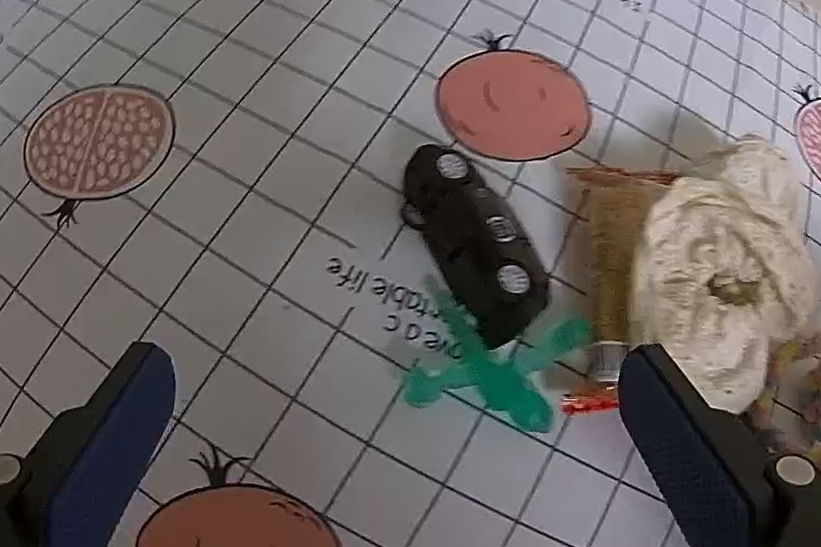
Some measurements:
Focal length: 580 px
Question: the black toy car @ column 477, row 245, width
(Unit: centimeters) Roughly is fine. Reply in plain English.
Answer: The breadth of the black toy car @ column 477, row 245 is about 3 centimeters.

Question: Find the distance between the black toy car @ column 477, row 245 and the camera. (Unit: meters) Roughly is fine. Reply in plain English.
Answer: From the viewpoint of this photo, the black toy car @ column 477, row 245 is 0.19 meters away.

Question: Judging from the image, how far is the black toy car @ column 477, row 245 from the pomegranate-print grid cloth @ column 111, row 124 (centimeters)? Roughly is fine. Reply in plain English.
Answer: The distance from the black toy car @ column 477, row 245 to the pomegranate-print grid cloth @ column 111, row 124 is 16 centimeters.

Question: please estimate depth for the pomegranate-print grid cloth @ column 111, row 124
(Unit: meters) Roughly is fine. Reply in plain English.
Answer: The camera sees the pomegranate-print grid cloth @ column 111, row 124 at a depth of 0.23 meters.

